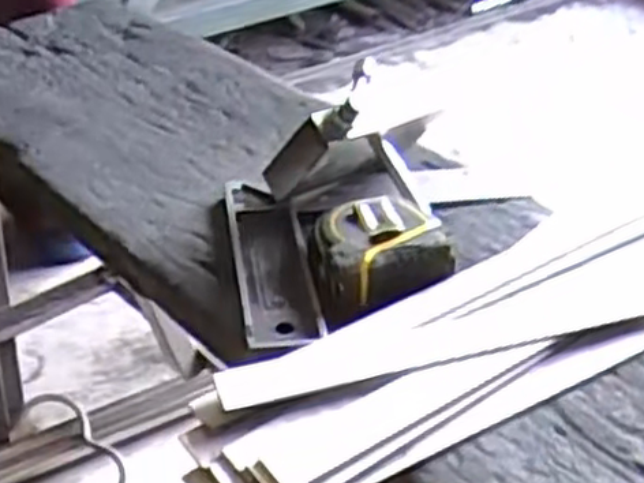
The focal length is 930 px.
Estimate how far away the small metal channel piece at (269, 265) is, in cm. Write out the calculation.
Opposite edges: (261, 187), (286, 348)
True span ≈ 10.3 cm
Span in the image = √((286 − 261)² + (348 − 187)²) = 163 px
Depth = focal length × true span ÷ span in the image = 930 × 10.3 ÷ 163 = 58.8 cm
